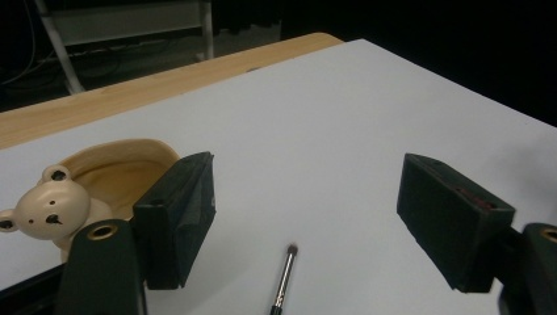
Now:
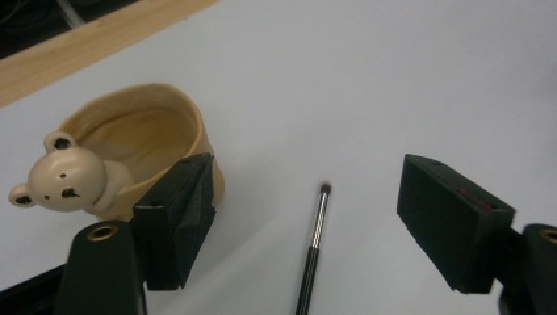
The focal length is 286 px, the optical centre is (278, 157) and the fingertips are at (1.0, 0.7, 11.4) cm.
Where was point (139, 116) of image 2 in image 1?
[128, 166]
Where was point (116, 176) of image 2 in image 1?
[97, 214]
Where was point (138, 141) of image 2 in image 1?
[121, 190]
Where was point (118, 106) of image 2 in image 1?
[110, 155]
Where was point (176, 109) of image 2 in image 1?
[163, 163]
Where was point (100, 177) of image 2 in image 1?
[84, 210]
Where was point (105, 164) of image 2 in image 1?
[91, 201]
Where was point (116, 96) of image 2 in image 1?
[111, 145]
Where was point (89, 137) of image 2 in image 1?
[78, 179]
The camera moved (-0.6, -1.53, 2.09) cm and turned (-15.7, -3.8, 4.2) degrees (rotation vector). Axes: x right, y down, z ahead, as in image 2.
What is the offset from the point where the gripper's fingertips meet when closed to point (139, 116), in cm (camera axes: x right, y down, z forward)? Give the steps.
Same point in image 1: (128, 166)
Lens distortion: small
Without the rotation = (128, 166) rotated by (15.7, 3.8, -4.2) degrees = (146, 98)
Parallax in y = 98 − 116 = -18 px
Pixels from centre = 98 − 157 = -59 px
Depth = (focal length × move down − pixels from centre × move ahead) / parallax = (286 × (-1.53) − (-59) × 2.09) / (-18) = (-437.58 − (-123.31)) / (-18) = -314.27 / (-18) = 17.5 cm
Right of the camera = (x − centre x) × depth / focal length = (139 − 278) × 17.5 / 286 = -8.5 cm
Down from the camera = (y − centre y) × depth / focal length = (116 − 157) × 17.5 / 286 = -2.5 cm
Offset = (right, down, depth) − fingertips = (-8.5, -2.5, 17.5) − (1.0, 0.7, 11.4) = (-9.5, -3.2, 6.1) cm
Between the fingers? no
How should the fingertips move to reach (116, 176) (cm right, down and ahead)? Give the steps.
Same point in image 1: (97, 214)
Lens distortion: small
Without the rotation = (97, 214) rotated by (15.7, 3.8, -4.2) degrees = (128, 146)
Parallax in y = 146 − 176 = -30 px
Pixels from centre = 146 − 157 = -11 px
Depth = (focal length × move down − pixels from centre × move ahead) / parallax = (286 × (-1.53) − (-11) × 2.09) / (-30) = (-437.58 − (-22.99)) / (-30) = -414.59 / (-30) = 13.8 cm
Right of the camera = (x − centre x) × depth / focal length = (116 − 278) × 13.8 / 286 = -7.8 cm
Down from the camera = (y − centre y) × depth / focal length = (176 − 157) × 13.8 / 286 = 0.9 cm
Offset = (right, down, depth) − fingertips = (-7.8, 0.9, 13.8) − (1.0, 0.7, 11.4) = (-8.8, 0.2, 2.4) cm
Between the fingers? no
